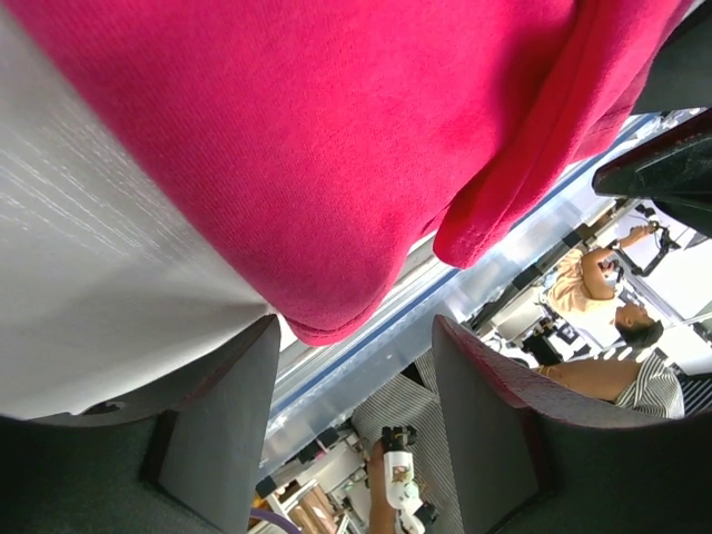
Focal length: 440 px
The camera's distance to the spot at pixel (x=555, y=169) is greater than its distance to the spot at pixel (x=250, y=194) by 3.6 cm.
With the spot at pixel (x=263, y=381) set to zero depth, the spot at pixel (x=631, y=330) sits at 234.6 cm.
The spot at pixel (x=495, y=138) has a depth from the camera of 12.8 cm.
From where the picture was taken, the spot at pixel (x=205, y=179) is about 8.0 cm away.
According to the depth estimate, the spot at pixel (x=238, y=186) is 8.5 cm from the camera.
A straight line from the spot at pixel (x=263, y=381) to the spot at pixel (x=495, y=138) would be 9.6 cm long.
